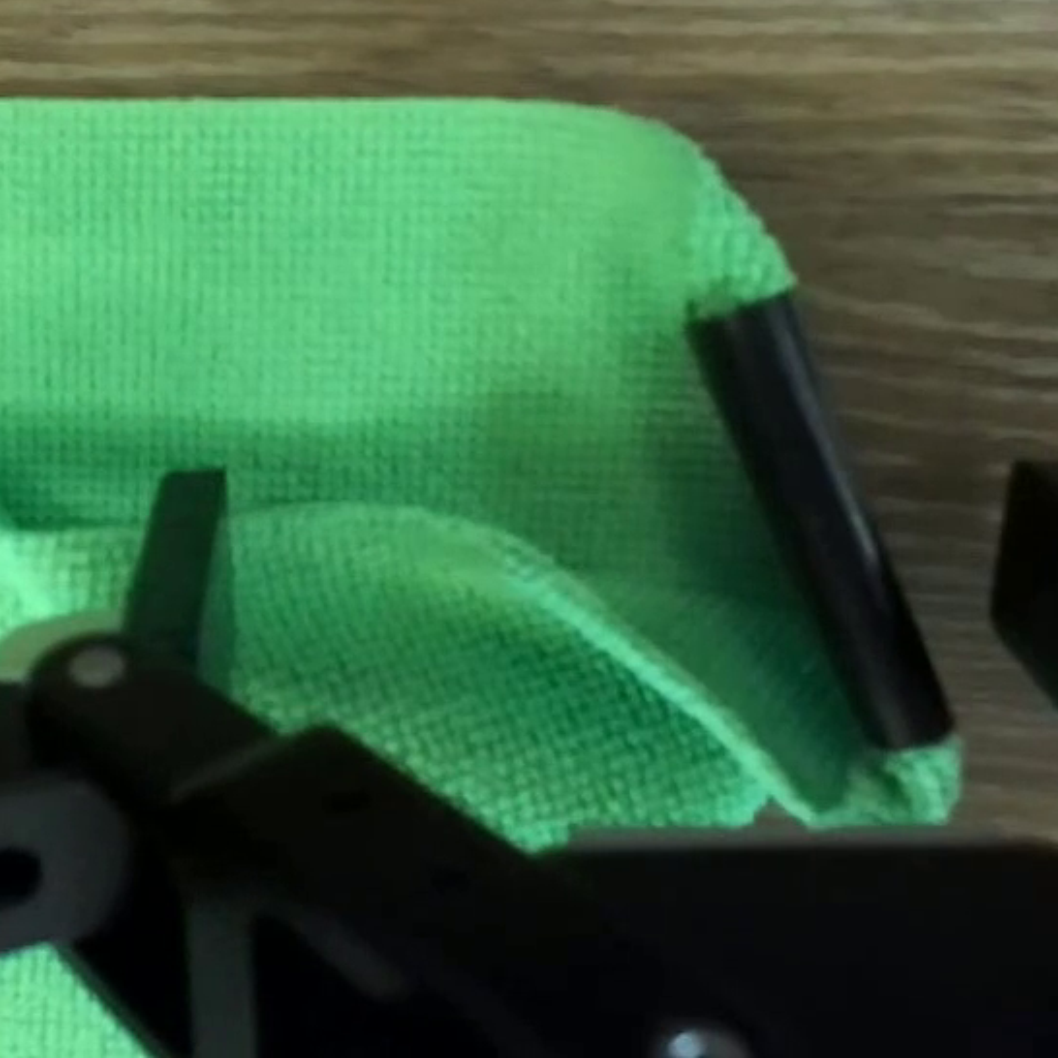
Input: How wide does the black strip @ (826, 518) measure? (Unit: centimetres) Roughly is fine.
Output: roughly 1 cm
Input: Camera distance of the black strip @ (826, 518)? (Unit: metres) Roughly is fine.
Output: It's roughly 0.16 m from the lens.
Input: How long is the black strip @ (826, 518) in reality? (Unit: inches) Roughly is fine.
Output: 2 in, roughly.
